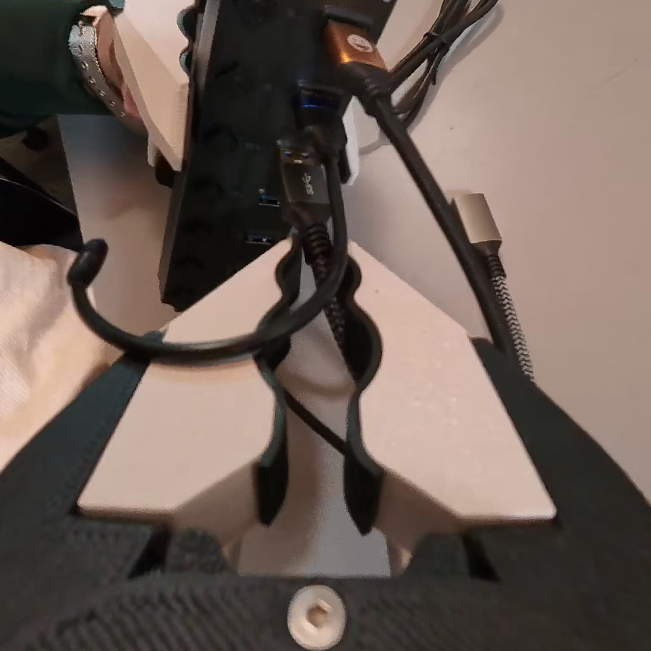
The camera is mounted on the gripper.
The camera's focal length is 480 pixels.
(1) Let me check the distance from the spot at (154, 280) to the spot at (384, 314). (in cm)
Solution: It comes to 20.5 cm.
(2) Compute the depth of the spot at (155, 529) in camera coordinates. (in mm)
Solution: Depth: 64 mm.
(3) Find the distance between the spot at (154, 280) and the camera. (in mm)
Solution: 272 mm.
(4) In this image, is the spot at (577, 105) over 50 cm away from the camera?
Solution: No
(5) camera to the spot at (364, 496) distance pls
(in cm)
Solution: 7.8 cm, roughly.
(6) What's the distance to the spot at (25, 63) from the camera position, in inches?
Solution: The spot at (25, 63) sits about 10.9 in away.
